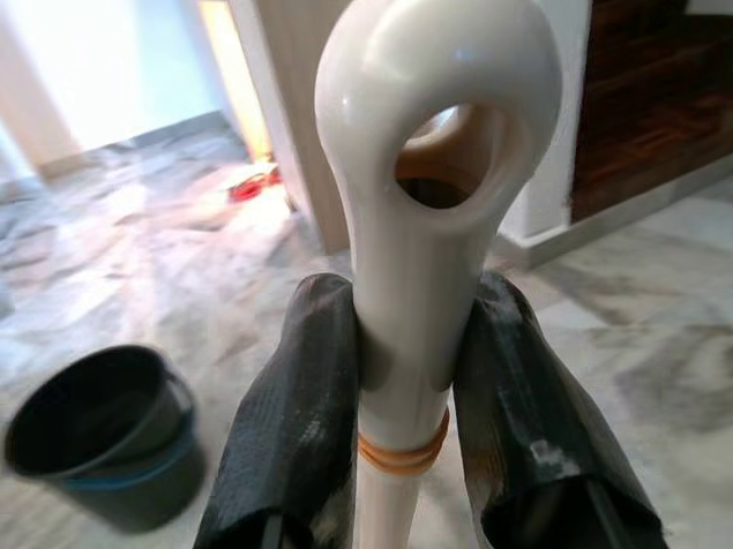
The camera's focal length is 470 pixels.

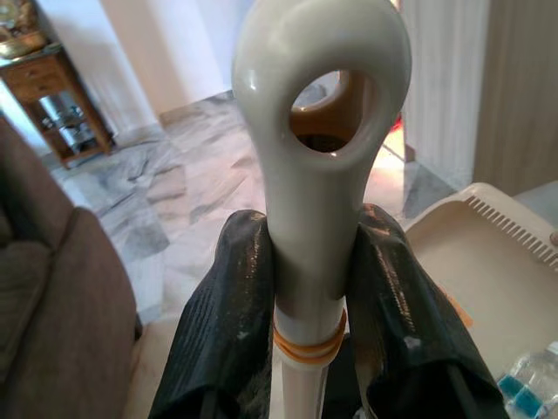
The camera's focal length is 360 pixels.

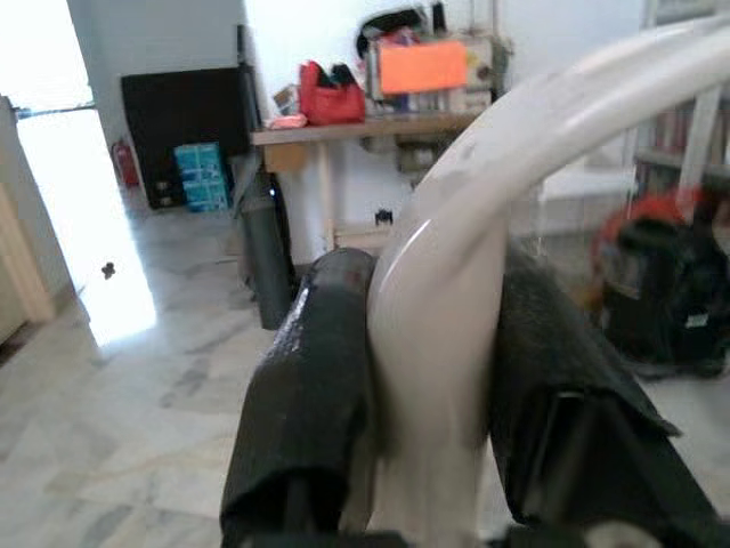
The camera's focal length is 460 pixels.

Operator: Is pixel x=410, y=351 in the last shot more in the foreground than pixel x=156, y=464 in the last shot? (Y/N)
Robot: Y
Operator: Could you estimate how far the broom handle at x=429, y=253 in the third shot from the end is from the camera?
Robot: I'd estimate 6.6 centimeters.
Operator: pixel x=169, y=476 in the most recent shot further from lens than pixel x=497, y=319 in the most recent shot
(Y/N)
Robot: Y
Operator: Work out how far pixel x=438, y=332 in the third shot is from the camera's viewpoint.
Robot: It's roughly 6.3 centimeters from the lens.
